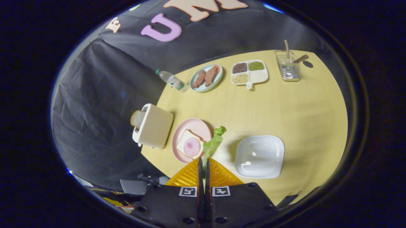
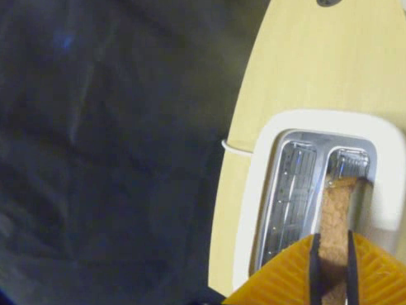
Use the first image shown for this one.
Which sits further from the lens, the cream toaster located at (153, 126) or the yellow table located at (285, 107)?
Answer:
the cream toaster
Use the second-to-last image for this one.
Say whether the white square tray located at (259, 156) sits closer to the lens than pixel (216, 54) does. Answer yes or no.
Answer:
yes
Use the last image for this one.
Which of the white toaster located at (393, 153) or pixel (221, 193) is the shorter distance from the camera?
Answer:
the white toaster located at (393, 153)
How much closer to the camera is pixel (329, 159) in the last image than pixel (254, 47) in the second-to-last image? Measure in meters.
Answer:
0.265 metres
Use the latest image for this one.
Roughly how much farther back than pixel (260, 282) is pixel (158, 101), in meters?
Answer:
0.505 metres
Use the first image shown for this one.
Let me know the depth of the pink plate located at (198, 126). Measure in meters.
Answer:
0.415 metres
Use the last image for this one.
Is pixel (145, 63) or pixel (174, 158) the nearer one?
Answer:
pixel (145, 63)
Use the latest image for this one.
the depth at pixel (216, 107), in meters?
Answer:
0.674 metres
